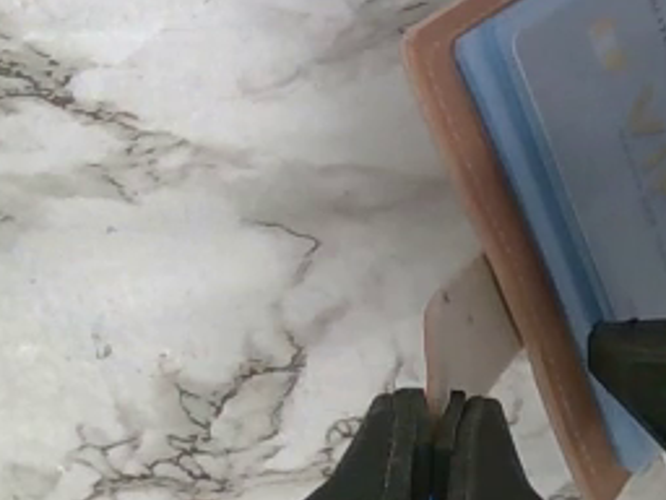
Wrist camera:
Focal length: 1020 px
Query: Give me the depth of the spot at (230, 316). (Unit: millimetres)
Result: 241
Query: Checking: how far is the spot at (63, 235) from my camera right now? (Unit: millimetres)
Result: 235
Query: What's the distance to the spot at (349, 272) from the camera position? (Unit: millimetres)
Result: 240
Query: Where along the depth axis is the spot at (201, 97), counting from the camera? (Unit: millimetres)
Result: 228
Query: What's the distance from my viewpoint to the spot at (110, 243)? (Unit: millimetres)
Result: 236
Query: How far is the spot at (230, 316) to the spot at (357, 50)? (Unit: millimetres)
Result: 67
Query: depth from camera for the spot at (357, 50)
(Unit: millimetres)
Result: 227
